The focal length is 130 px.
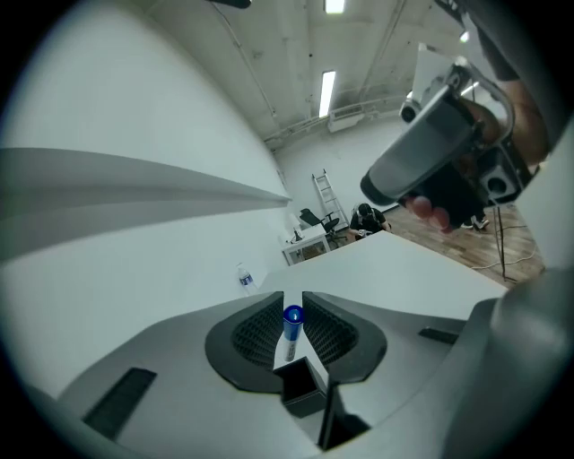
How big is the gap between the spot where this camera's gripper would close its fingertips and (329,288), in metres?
0.552

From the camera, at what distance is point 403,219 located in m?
2.652

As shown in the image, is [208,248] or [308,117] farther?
[308,117]

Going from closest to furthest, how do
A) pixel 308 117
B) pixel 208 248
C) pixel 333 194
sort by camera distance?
1. pixel 208 248
2. pixel 308 117
3. pixel 333 194

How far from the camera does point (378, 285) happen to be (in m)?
0.447

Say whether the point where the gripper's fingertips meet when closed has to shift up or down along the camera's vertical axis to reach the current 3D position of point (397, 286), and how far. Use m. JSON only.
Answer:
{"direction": "down", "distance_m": 0.157}

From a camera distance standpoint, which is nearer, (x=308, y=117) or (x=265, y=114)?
(x=265, y=114)

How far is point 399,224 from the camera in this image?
249.3 cm

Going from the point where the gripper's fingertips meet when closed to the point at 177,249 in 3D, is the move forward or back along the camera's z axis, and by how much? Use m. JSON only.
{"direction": "forward", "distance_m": 0.296}

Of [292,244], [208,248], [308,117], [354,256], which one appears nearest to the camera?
[208,248]

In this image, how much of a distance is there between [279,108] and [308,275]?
2.941m

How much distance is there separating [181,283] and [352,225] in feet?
6.130

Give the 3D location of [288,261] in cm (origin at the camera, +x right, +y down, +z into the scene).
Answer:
(-0.1, 41.0, 163.9)

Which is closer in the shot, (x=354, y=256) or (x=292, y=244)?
(x=354, y=256)

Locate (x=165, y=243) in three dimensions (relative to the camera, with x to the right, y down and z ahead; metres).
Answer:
(-0.418, 0.052, 0.366)

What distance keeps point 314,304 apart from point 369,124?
508.9 centimetres

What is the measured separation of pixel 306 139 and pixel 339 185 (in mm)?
1685

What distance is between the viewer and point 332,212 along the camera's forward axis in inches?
145.79

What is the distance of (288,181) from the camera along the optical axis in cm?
383.8

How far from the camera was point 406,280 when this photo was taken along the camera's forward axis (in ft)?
1.264

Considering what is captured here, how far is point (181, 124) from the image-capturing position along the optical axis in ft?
1.257

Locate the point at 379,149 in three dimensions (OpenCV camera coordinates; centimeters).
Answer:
(270.2, -234.2, 322.0)

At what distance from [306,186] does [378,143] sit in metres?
2.603

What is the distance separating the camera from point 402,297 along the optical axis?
335mm

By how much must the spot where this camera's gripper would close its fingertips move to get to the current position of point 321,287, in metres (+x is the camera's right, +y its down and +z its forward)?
(0.152, 0.233, 0.503)

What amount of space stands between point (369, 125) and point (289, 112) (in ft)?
8.842

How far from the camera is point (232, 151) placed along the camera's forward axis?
86.1 cm
